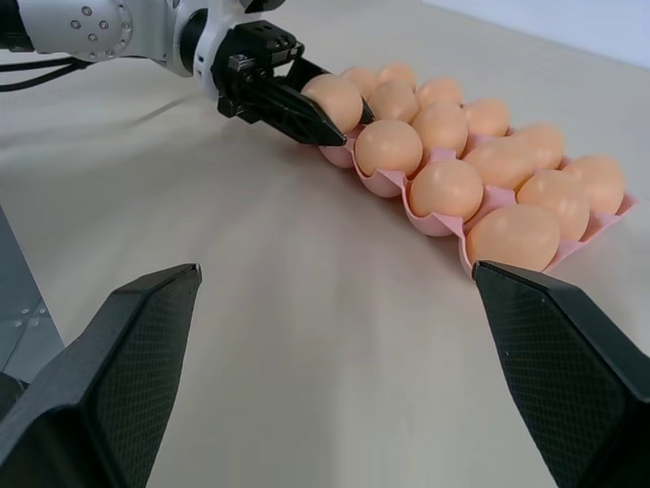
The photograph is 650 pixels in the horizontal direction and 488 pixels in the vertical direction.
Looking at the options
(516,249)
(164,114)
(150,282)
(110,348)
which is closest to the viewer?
(110,348)

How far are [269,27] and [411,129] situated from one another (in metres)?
0.121

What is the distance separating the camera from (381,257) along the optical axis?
0.248 metres

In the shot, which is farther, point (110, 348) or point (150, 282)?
point (150, 282)

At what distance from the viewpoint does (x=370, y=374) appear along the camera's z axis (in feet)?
0.614

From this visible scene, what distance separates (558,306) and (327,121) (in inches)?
8.04

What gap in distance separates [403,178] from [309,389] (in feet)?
0.467

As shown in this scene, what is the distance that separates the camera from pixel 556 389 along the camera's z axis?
70 mm

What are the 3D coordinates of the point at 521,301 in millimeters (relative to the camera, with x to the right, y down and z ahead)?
(41, 12, 81)

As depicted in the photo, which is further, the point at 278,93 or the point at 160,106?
the point at 160,106

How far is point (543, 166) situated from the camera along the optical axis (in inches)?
10.56

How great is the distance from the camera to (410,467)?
15.6 centimetres

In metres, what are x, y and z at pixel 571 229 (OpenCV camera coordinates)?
(0.145, -0.009, 0.229)

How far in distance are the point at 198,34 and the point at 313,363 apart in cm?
22.5

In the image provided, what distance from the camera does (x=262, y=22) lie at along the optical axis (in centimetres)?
27.7

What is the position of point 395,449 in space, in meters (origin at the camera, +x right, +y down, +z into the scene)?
(0.031, 0.084, 0.162)

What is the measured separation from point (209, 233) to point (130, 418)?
19.8 centimetres

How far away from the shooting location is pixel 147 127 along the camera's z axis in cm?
33.8

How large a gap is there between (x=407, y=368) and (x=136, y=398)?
0.147 meters

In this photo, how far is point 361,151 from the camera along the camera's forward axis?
0.262m

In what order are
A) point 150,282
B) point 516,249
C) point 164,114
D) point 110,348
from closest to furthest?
point 110,348, point 150,282, point 516,249, point 164,114

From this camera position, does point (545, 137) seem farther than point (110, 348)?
Yes

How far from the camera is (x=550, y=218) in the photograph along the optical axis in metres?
0.217
